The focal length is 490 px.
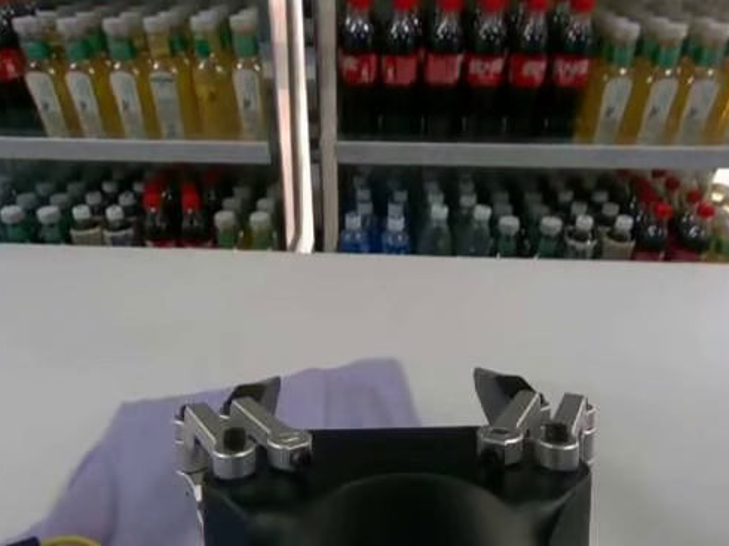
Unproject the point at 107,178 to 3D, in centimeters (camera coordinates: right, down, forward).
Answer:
(-58.6, -21.5, 112.3)

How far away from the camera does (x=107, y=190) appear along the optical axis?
106.3 centimetres

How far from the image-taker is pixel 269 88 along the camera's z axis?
0.730 metres

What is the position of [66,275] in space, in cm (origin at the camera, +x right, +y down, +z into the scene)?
(-21.9, 0.2, 35.9)

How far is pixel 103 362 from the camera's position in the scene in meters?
0.281

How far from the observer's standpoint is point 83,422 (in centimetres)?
24.4

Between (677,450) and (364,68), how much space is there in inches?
29.12

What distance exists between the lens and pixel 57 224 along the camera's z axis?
993mm

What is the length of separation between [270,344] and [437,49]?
68.0 centimetres

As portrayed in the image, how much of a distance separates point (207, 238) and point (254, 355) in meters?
0.737

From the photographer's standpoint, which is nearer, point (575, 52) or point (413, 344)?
point (413, 344)

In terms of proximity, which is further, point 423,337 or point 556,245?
point 556,245

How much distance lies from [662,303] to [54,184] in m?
1.203

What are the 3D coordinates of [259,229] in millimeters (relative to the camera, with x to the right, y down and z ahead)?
(-203, -84, 952)

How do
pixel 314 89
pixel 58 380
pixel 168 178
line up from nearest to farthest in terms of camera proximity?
pixel 58 380
pixel 314 89
pixel 168 178

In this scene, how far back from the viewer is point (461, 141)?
857 millimetres

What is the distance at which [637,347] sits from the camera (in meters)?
0.294

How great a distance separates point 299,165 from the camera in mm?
781

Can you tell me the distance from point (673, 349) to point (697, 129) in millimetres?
731

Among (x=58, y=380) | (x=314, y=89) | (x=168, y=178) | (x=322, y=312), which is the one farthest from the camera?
(x=168, y=178)

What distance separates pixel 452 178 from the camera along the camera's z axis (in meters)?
1.092

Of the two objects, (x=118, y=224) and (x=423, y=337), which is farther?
(x=118, y=224)

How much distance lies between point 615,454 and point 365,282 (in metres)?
0.187
